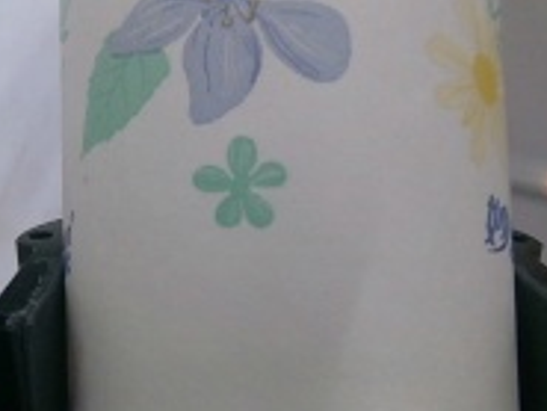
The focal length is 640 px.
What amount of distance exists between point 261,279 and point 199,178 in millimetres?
11

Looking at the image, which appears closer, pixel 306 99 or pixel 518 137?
pixel 306 99

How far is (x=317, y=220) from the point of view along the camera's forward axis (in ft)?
0.200

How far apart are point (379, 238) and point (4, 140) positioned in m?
0.218

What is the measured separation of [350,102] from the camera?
0.206 feet

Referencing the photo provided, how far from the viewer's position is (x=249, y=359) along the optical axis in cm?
6.2

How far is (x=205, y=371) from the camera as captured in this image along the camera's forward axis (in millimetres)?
62

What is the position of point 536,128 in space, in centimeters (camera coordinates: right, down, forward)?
(52.2, -15.1, 135.2)

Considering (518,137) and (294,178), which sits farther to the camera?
(518,137)

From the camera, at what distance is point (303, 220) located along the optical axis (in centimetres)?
6.1

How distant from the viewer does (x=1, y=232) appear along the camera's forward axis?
21.0cm

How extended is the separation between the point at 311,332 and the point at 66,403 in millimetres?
32

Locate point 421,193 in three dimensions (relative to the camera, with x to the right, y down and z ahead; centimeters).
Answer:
(1.4, -0.1, 6.4)

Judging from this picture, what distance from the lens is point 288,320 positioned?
61mm

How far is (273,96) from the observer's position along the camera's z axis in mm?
61

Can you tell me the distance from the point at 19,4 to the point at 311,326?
315 millimetres

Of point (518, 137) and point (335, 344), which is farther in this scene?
point (518, 137)

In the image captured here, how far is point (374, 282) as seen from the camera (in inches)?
2.44

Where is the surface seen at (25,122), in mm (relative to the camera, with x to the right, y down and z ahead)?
(-101, -34, 256)
